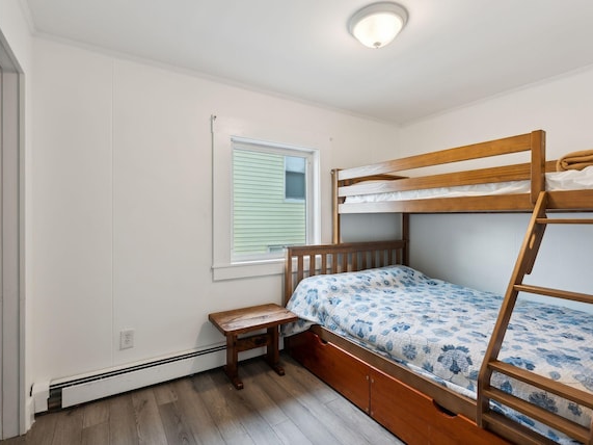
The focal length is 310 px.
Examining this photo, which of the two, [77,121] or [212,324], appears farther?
[212,324]

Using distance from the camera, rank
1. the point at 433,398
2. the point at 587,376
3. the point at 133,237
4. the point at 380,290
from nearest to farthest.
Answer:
the point at 587,376
the point at 433,398
the point at 133,237
the point at 380,290

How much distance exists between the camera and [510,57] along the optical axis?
2.05m

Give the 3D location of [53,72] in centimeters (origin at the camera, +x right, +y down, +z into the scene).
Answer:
(-149, -92, 191)

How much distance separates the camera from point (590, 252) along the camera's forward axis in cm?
215

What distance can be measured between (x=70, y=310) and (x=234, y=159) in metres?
1.56

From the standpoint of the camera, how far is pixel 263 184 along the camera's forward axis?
9.08ft

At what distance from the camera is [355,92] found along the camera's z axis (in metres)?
2.67

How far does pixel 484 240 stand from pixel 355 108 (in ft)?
5.74

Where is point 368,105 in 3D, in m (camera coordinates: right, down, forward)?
(0.70, -1.14, 2.98)

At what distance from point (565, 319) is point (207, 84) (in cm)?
295

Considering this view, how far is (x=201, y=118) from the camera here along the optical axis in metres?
2.37

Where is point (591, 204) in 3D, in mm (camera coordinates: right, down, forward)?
(1311, -81, 1337)

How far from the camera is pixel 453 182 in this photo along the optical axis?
1958 millimetres

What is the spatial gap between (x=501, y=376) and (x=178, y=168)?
7.39 feet

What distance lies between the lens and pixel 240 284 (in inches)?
100

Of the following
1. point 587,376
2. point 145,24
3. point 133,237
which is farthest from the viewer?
point 133,237

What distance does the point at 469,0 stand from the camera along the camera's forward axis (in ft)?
5.00

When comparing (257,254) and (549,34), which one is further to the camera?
(257,254)

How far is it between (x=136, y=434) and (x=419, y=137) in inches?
137

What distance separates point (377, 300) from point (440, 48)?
1761 millimetres

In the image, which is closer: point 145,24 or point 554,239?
point 145,24

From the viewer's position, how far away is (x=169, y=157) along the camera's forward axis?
2.24 metres
